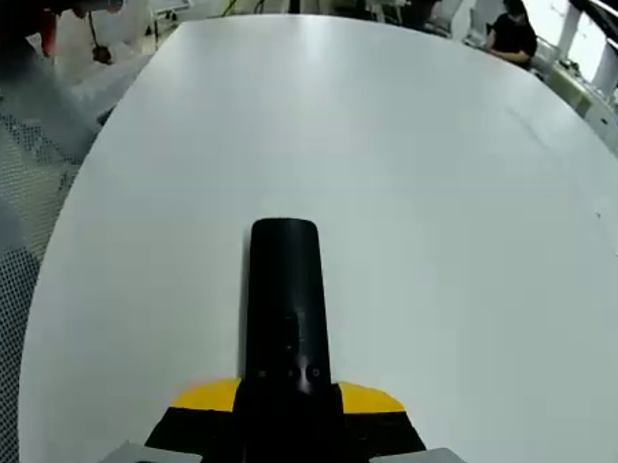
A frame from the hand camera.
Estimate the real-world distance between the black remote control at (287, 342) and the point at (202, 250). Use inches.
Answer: Best guess: 3.2 in.
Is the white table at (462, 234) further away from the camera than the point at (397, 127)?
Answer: no
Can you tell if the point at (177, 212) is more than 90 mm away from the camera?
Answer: yes
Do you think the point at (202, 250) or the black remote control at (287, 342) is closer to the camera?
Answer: The black remote control at (287, 342) is closer.
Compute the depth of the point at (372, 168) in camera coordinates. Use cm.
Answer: About 21.8 cm.
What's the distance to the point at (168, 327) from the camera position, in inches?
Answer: Roughly 5.1 in.
